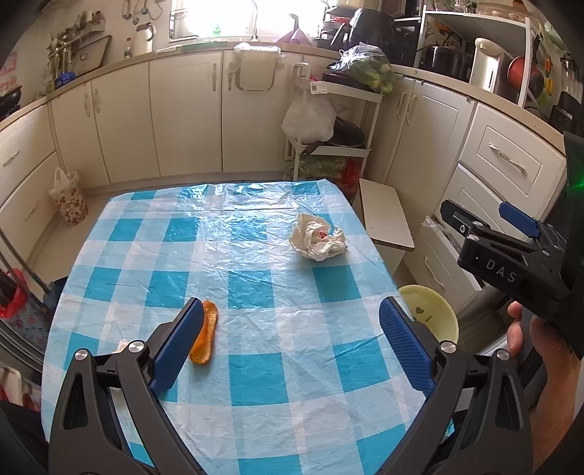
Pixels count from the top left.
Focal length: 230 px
I need to know which of pixel <267, 413> and pixel <221, 346> is farther from the camera.
Seen from the camera, of pixel <267, 413> and pixel <221, 346> the further one is pixel <221, 346>.
Depth reading at pixel <235, 196>?
The picture puts pixel <235, 196> at a depth of 15.7 in.
I'd like to know how much farther pixel <251, 107> is than pixel <419, 201> from where the camera is.
The range offset of pixel <251, 107> beyond pixel <419, 201> is 7.1 in.
Compute the depth of pixel <257, 122> in camera coordinates.
Looking through the camera, pixel <257, 122> is about 38.9 in away.
Camera-to-pixel <247, 153> range?
The camera is separated from pixel <247, 153> by 43.4 in.
distance from pixel <221, 346> to pixel <267, 413>?
The estimated distance from pixel <267, 413> to pixel <221, 346> is 3.4 in.
